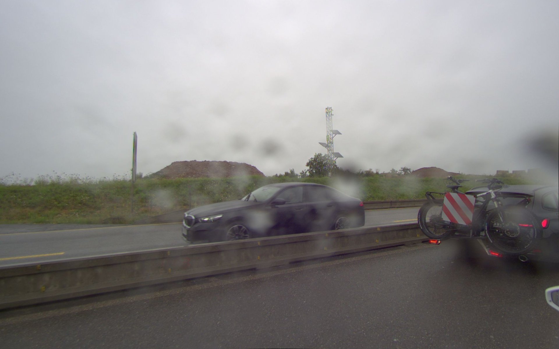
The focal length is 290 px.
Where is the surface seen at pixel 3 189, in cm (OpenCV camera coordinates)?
(-1547, 71, 1595)

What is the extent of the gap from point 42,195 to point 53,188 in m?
0.95

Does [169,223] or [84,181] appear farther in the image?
[84,181]

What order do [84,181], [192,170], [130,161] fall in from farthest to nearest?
[192,170], [84,181], [130,161]

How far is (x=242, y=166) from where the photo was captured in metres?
34.5

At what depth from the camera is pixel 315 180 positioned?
25.6 meters

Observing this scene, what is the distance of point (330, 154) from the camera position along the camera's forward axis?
135 feet

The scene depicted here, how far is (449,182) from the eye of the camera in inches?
190

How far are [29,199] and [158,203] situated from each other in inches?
256

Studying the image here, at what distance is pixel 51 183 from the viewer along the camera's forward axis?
17808 mm

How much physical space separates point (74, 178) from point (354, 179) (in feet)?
73.6

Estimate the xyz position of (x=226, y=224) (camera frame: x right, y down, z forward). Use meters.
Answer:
(-1.38, 1.15, 7.20)

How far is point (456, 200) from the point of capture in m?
4.65

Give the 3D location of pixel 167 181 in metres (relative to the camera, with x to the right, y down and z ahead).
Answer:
(-8.05, 0.32, 20.21)

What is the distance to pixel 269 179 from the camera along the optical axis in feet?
77.7

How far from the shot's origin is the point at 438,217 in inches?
191

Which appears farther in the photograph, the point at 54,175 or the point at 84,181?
the point at 84,181

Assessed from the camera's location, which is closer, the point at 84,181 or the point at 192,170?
the point at 84,181

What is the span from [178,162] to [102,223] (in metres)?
22.8

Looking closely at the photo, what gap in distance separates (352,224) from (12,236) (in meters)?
9.13

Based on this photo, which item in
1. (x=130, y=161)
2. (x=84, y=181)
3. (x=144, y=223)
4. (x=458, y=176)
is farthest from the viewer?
(x=84, y=181)

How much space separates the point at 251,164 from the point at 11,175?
24370 mm

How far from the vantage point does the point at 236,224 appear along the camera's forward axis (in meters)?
6.97
